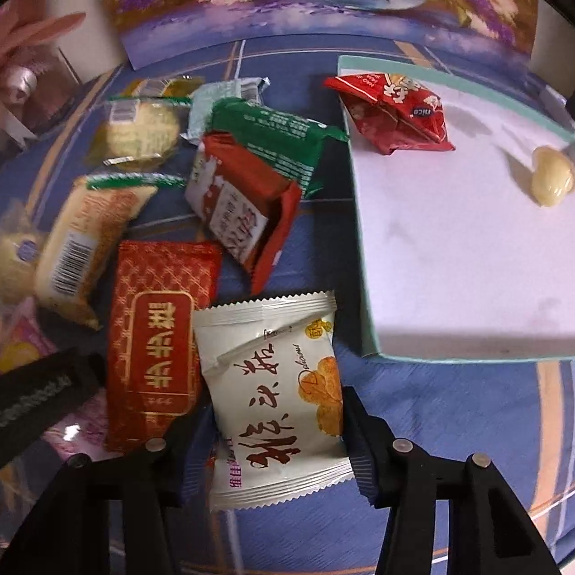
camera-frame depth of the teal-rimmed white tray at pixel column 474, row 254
0.129m.
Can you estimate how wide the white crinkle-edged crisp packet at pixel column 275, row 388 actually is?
0.049m.
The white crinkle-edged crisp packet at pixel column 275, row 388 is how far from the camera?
0.101m.
